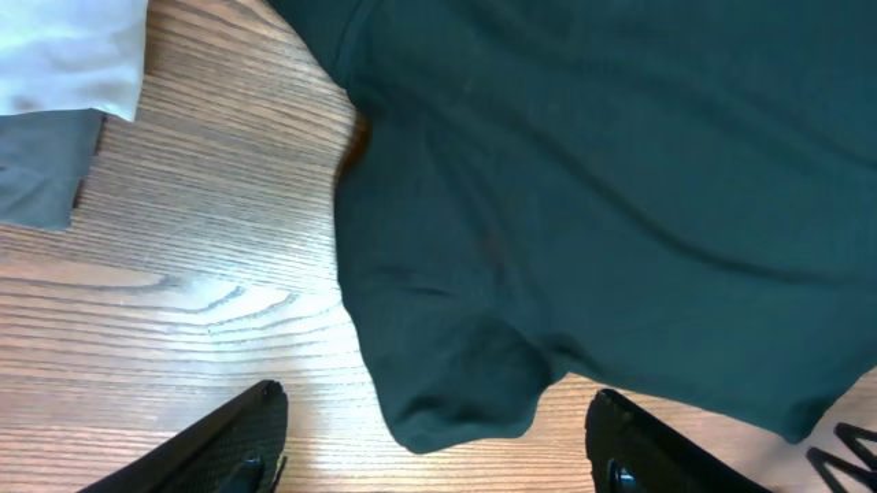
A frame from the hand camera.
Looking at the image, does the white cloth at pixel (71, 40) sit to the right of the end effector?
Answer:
no
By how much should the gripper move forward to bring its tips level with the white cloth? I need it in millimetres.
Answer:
I'd say 102 mm.
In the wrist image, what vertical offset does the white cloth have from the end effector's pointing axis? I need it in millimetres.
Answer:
Target offset 69 mm up.
